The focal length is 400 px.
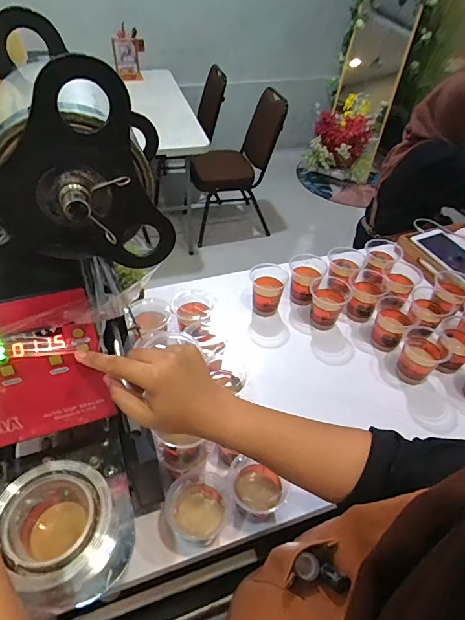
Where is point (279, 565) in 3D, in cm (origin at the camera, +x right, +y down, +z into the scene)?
(4.1, 22.4, 35.3)

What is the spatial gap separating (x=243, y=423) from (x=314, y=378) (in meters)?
0.457

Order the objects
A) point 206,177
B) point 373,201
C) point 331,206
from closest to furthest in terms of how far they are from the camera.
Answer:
point 373,201 < point 206,177 < point 331,206

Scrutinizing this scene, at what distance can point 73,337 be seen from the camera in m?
0.407

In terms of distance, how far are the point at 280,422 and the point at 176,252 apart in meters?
2.089

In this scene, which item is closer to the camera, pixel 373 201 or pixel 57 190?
pixel 57 190

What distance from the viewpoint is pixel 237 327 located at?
0.948m

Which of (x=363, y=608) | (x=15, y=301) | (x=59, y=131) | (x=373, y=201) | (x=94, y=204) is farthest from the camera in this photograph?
(x=373, y=201)

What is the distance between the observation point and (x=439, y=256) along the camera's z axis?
106.3 centimetres

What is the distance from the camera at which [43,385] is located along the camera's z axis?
1.386ft

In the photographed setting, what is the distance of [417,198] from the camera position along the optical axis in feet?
4.977

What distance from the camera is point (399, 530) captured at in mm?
191

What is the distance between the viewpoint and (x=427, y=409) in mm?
797

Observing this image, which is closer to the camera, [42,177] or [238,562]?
[42,177]

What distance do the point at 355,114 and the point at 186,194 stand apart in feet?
4.014

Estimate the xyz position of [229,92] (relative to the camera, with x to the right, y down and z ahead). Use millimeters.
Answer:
(-16, -1214, 2245)

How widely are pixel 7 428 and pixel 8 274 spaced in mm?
169

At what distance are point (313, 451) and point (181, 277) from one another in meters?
1.895

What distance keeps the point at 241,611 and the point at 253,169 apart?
224.6 centimetres

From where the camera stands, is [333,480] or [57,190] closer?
[57,190]

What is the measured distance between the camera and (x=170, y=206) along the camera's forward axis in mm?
2595

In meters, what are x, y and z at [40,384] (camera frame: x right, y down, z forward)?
(-0.201, 0.078, 0.421)

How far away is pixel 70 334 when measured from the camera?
1.330ft
